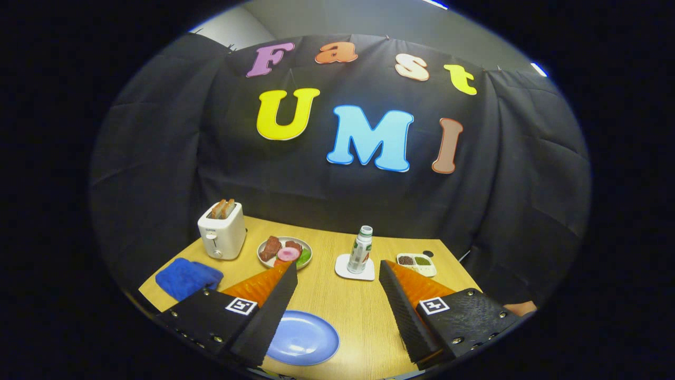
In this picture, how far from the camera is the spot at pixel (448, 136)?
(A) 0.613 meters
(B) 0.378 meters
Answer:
(A)
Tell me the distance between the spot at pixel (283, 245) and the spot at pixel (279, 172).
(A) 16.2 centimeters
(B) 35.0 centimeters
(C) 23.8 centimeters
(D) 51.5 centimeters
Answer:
(B)
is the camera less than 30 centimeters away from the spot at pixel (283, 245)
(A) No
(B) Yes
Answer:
(A)
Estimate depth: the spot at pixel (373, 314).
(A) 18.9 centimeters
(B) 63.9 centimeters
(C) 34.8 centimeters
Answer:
(C)
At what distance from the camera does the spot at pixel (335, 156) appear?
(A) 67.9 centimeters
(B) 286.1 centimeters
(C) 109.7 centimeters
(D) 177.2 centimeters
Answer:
(A)
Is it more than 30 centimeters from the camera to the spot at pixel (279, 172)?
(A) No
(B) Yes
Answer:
(B)
